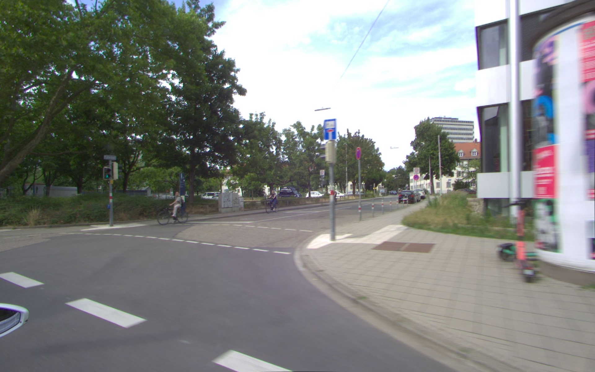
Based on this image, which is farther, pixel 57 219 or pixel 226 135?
pixel 226 135

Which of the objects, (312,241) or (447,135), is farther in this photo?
(447,135)

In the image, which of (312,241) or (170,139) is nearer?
(312,241)

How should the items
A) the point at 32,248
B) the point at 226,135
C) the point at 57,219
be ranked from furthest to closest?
the point at 226,135 > the point at 57,219 > the point at 32,248

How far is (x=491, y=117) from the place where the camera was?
16.9 m

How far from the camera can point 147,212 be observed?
18.5 metres

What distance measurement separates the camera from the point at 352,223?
14.3 m

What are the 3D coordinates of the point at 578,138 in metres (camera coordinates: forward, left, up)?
(4.51, -4.15, 0.76)

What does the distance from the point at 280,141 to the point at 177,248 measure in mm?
26415

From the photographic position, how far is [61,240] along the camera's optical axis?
10.2 metres

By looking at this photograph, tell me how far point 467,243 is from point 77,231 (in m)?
15.4

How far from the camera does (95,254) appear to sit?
7550 mm

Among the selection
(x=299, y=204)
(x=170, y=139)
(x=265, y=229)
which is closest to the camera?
(x=265, y=229)

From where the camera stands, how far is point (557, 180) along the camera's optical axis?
187 inches

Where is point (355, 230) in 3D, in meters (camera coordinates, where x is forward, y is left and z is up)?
(11.76, -2.22, -1.43)

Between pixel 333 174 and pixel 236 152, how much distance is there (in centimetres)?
1879

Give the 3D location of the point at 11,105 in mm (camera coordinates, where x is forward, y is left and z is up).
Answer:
(13354, 12566, 3643)

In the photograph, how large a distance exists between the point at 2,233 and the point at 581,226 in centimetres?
1936

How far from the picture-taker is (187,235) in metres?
10.8

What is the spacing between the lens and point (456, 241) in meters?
8.30

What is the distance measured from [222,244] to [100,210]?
11.0 metres

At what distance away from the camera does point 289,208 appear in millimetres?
28358

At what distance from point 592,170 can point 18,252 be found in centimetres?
1230
